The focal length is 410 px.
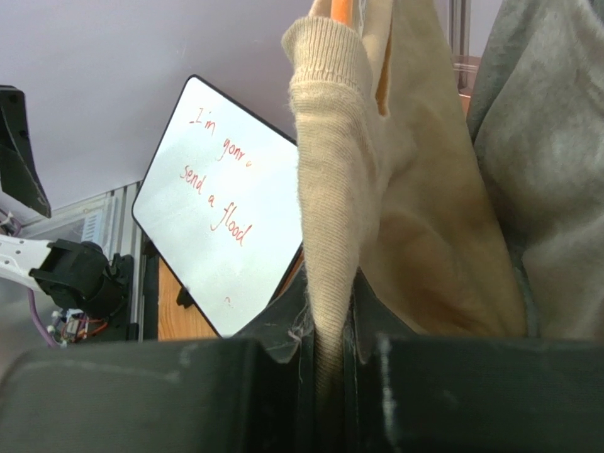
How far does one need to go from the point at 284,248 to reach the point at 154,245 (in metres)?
0.325

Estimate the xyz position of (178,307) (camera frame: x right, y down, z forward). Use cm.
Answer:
(-20.1, 13.4, 68.6)

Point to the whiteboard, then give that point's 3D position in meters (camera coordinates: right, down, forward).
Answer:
(213,203), at (-0.137, -0.036, 0.653)

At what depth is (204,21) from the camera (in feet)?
2.334

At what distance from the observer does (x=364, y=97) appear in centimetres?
10.8

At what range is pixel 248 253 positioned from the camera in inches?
22.98

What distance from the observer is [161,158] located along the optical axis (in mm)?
777

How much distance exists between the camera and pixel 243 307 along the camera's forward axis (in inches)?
22.68

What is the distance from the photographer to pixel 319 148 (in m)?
0.101

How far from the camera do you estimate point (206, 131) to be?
69.4cm

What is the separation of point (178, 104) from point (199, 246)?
0.284 meters

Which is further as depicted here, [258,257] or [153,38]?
[153,38]

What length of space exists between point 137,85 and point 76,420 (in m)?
0.839

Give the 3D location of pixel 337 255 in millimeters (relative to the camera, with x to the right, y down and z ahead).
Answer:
(9, 7, 98)

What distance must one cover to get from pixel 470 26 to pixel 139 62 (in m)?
0.610

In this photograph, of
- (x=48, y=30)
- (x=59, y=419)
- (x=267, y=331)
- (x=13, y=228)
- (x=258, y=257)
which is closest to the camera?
(x=59, y=419)

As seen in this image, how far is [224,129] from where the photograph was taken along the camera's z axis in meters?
0.660

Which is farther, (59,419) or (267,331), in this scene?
(267,331)
